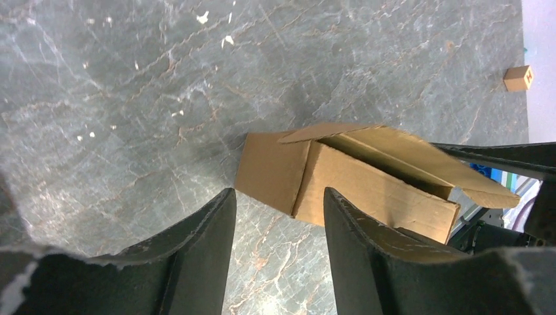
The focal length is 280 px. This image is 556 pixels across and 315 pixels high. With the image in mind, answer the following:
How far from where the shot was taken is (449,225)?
25.4 centimetres

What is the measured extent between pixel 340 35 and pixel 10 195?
296mm

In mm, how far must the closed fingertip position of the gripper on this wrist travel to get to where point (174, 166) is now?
106

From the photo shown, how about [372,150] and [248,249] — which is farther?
[248,249]

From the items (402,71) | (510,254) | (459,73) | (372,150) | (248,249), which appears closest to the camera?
(510,254)

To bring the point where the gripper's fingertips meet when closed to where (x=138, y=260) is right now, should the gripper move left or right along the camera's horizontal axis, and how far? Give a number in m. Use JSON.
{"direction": "left", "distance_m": 0.029}

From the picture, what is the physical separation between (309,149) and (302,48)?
14.0cm

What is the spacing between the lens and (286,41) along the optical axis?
26.0 cm

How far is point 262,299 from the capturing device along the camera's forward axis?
0.884 ft

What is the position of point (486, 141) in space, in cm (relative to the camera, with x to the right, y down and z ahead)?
(35.1, -2.9, 48.3)

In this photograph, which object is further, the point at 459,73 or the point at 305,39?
the point at 459,73

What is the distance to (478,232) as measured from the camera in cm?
45.7

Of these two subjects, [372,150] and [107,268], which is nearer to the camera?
[107,268]

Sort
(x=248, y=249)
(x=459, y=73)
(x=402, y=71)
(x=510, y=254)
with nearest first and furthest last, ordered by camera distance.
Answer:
(x=510, y=254)
(x=248, y=249)
(x=402, y=71)
(x=459, y=73)

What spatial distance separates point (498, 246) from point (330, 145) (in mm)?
406

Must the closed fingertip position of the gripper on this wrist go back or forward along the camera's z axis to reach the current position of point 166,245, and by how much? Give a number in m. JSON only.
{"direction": "back", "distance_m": 0.074}

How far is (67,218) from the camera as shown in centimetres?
18.5

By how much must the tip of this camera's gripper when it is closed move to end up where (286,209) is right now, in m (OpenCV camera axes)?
(0.004, 0.012, 0.022)

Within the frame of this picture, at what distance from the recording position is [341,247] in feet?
0.339

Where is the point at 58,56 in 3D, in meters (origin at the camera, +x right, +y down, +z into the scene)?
(-0.140, -0.063, 0.175)

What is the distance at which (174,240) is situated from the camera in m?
0.080

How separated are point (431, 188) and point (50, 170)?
29.5 centimetres

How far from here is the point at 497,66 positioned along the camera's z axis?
482 millimetres

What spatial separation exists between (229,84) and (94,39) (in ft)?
0.315

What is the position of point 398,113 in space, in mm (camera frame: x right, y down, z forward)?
(145, -56, 352)

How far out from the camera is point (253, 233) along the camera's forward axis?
0.847 ft

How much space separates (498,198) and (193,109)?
264 mm
